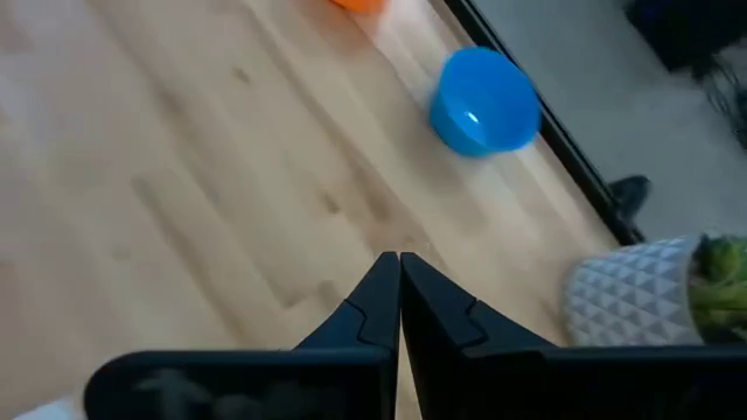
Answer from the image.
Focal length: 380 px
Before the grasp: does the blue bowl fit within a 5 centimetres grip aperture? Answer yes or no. no
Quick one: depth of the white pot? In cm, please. approx. 32.5 centimetres
